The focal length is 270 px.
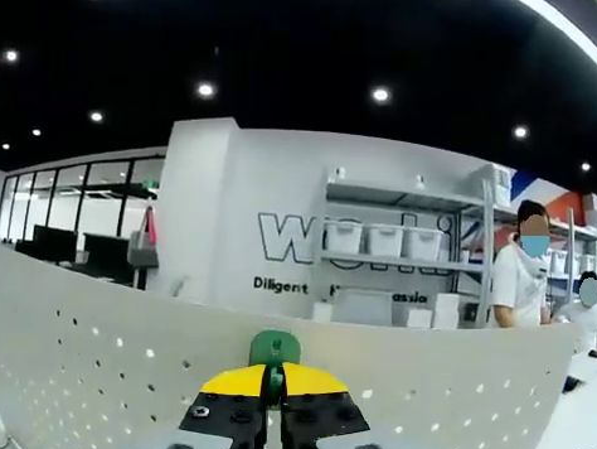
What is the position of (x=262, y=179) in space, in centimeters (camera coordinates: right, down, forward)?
(-36.6, -46.5, 271.6)

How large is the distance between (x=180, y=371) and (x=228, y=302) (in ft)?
8.40

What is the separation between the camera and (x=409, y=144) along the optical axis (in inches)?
107.11

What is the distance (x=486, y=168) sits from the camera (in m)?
2.15

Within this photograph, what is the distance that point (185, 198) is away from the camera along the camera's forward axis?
244.0cm

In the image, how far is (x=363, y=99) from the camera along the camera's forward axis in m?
2.58

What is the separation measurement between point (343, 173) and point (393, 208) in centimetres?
81.0

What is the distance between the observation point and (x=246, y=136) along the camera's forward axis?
2.83 m

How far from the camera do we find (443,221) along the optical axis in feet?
8.33

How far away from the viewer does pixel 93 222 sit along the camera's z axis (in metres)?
3.26

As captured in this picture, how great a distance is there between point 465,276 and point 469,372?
110.92 inches

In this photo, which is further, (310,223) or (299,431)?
(310,223)

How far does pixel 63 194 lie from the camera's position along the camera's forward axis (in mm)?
3397

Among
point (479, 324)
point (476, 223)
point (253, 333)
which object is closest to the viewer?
point (253, 333)

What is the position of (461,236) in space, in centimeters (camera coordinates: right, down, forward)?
(174.7, 9.8, 246.3)

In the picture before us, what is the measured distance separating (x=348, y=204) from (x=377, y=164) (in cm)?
57.1

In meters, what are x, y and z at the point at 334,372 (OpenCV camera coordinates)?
(0.020, 0.077, 0.124)

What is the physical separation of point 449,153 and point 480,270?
1.49 metres

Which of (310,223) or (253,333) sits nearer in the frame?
(253,333)

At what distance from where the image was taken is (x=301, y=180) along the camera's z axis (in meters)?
2.69

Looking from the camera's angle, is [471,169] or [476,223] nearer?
[476,223]

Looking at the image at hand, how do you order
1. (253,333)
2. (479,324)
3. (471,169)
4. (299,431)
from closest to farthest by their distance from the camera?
(299,431), (253,333), (479,324), (471,169)

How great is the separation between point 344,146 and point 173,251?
2049 millimetres
